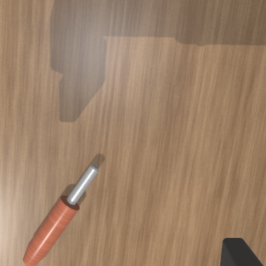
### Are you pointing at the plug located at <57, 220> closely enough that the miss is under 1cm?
No

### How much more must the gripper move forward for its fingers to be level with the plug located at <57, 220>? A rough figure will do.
4cm or so.

